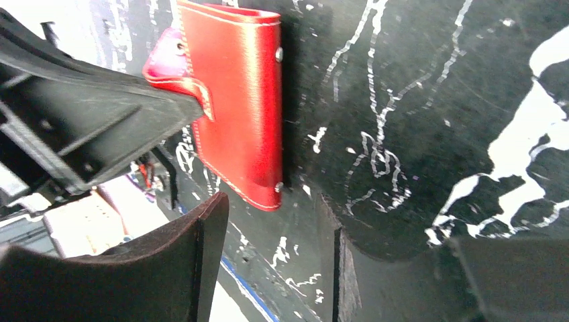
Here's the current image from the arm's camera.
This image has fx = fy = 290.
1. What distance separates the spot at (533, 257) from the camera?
The spot at (533, 257) sits about 3.2 cm away.
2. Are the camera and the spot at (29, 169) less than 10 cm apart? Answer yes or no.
no
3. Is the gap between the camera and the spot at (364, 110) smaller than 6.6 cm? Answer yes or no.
no
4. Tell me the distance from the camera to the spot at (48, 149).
Looks like 14.9 cm.
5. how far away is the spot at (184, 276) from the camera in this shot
Estimated at 8.1 cm.
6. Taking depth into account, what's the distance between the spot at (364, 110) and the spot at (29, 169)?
Looks like 17.3 cm.
